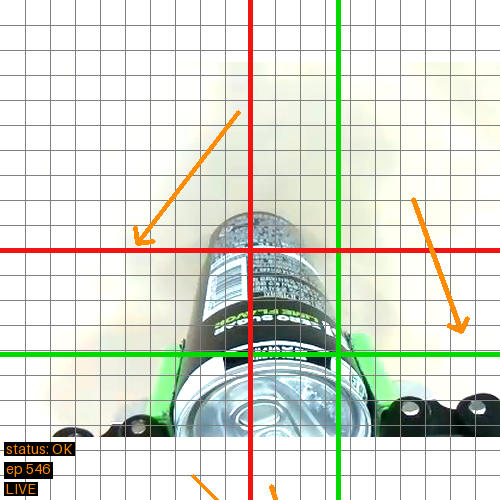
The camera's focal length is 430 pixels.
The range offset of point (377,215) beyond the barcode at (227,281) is 9.8cm.
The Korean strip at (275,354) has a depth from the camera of 10.6cm.
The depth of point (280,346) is 10.8cm.
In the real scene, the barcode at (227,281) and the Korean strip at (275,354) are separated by 4.7cm, point to point.
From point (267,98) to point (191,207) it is 7.3cm.
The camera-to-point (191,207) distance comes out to 24.1cm.
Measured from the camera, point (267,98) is 22.5cm away.
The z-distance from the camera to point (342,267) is 25.6cm.
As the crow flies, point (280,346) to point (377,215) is 16.1cm.
